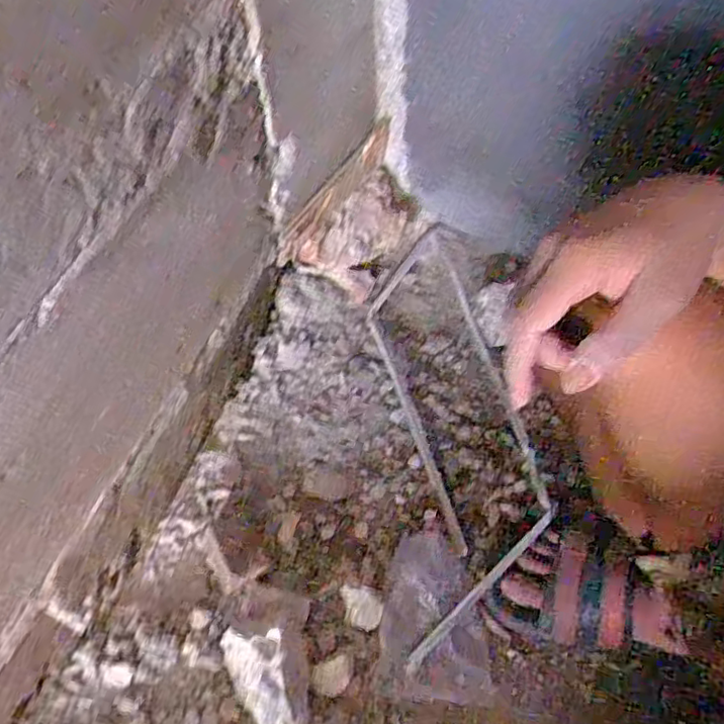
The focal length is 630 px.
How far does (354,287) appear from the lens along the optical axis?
79.5cm

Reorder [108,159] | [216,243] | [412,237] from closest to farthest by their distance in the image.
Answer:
1. [108,159]
2. [216,243]
3. [412,237]

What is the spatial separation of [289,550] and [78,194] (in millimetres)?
421

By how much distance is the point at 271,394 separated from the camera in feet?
2.44

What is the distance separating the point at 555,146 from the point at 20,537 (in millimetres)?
659

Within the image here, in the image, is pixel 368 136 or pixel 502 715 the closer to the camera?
pixel 502 715

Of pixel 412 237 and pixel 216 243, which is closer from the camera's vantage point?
pixel 216 243

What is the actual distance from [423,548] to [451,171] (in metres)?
0.45

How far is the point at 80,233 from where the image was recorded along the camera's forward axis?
0.38 metres

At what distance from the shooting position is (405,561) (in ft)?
2.15

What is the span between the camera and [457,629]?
62.8 cm

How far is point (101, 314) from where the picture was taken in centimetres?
43.9

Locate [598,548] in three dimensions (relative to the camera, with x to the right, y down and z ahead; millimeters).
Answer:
(237, 187, 629)

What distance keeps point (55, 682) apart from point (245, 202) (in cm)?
47.1

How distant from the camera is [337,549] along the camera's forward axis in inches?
26.02

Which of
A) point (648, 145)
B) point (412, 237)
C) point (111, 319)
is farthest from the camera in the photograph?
point (412, 237)

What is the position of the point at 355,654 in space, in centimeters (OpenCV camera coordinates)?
(-0.6, 28.6, 61.3)

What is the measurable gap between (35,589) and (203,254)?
291 millimetres

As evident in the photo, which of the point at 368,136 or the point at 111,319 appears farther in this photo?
the point at 368,136

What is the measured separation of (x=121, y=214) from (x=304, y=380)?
0.37m

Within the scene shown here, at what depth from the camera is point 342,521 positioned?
67.7 cm

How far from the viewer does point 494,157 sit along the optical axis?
0.76 metres

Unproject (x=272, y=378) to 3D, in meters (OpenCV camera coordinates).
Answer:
(-0.107, 0.020, 0.750)
